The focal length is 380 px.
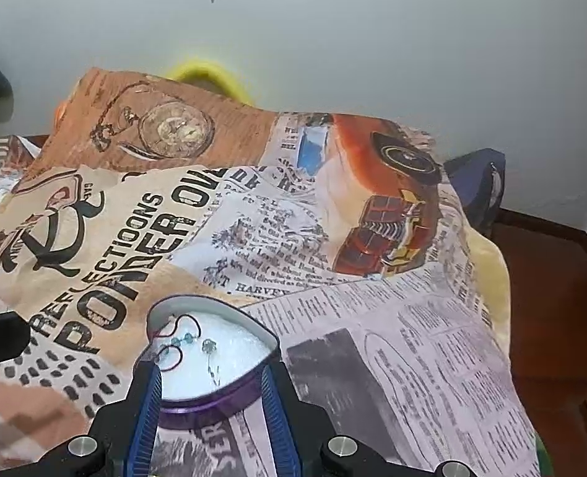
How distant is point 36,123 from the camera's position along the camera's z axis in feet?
4.598

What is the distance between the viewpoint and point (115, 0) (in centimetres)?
113.5

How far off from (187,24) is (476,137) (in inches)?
48.20

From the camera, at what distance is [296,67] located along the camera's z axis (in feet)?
4.379

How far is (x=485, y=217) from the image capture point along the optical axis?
1.305 m

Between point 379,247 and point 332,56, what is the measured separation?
1.109 m

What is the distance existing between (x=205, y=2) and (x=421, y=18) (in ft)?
2.576

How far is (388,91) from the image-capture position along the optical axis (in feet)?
4.534

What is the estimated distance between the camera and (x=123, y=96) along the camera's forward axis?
621 mm

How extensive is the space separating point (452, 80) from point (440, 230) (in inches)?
44.57

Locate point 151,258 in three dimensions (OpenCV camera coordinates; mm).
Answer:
(-129, 17, 333)

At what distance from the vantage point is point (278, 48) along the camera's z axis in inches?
50.87

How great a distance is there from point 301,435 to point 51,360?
234 millimetres

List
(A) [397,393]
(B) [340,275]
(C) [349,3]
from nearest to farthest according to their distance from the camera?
(A) [397,393] < (B) [340,275] < (C) [349,3]

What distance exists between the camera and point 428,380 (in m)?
0.274

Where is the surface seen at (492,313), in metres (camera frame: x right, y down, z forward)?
(0.273, 0.090, 0.459)

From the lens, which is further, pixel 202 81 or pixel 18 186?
pixel 202 81

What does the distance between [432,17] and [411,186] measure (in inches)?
38.83

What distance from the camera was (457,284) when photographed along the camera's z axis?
42.0 centimetres

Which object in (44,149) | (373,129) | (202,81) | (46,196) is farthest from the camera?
(202,81)

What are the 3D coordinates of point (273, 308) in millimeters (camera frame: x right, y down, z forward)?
(-17, 59, 322)

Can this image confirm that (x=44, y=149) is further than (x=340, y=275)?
Yes

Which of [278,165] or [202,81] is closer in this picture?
[278,165]
